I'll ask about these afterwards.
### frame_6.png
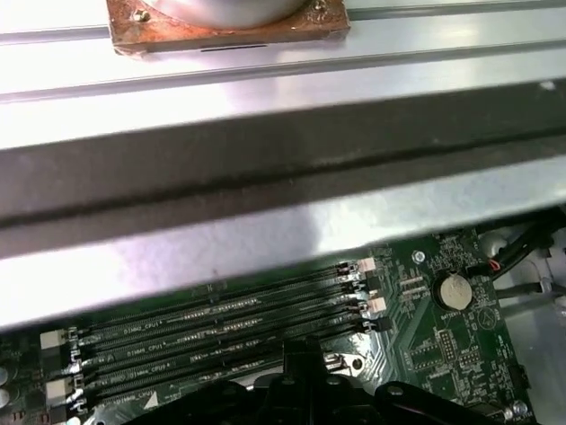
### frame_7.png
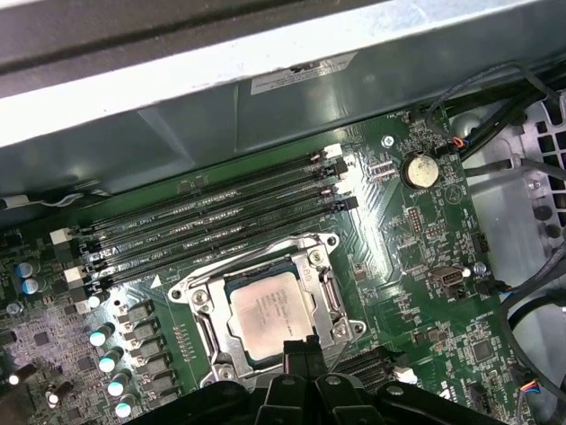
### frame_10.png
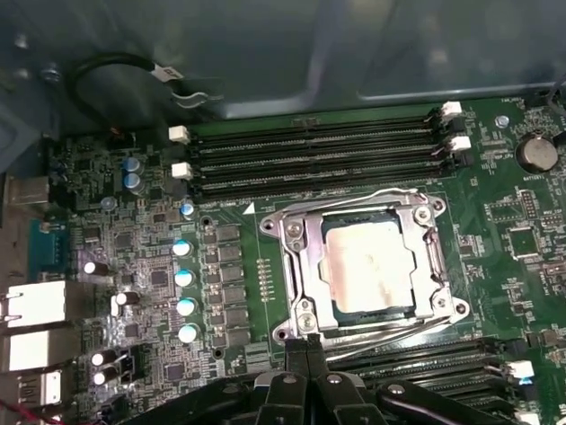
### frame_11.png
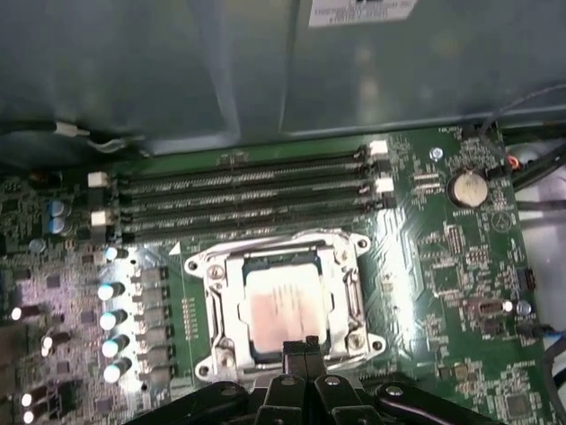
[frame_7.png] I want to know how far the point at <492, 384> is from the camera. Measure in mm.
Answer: 229
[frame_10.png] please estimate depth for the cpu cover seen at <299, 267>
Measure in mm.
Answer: 180
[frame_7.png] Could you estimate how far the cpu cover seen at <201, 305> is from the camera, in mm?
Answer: 197
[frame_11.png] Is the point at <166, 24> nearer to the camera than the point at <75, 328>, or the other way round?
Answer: point at <166, 24>
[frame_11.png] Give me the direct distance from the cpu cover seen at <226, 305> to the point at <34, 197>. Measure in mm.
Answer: 122
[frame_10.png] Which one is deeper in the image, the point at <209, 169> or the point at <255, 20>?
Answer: point at <209, 169>
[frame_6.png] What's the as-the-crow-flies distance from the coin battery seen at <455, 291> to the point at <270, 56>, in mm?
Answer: 189
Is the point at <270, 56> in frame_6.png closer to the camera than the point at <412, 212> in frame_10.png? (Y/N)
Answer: N
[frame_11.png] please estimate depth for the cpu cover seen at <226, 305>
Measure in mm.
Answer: 187
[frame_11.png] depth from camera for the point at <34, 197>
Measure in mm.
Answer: 194
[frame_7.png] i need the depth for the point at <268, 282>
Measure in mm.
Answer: 199
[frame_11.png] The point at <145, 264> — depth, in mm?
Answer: 192
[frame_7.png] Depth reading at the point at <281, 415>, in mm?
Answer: 85
